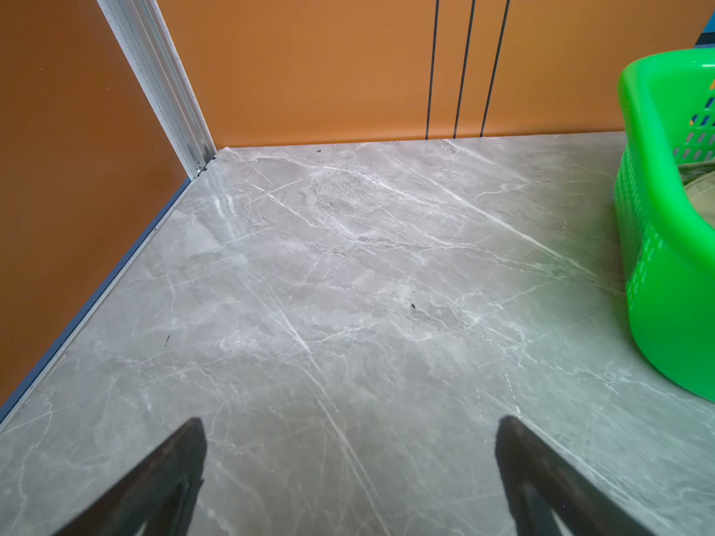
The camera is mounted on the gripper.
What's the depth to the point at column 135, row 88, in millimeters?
358 millimeters
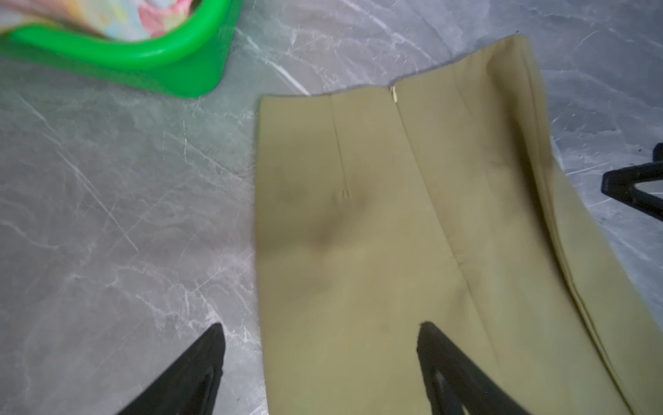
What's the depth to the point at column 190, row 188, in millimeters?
226 millimeters
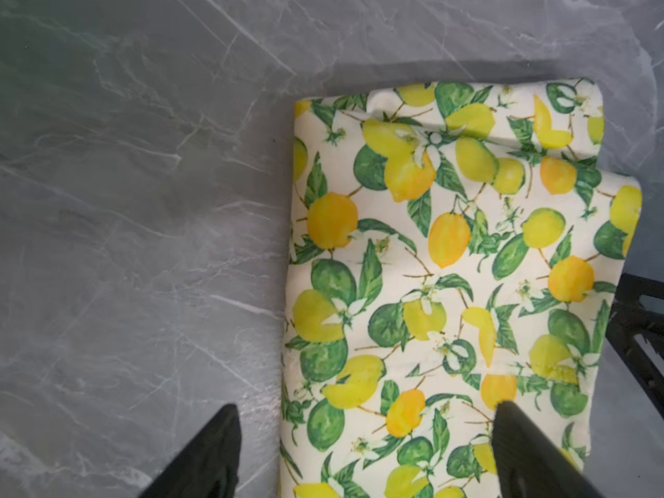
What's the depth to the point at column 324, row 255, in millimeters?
157 millimeters
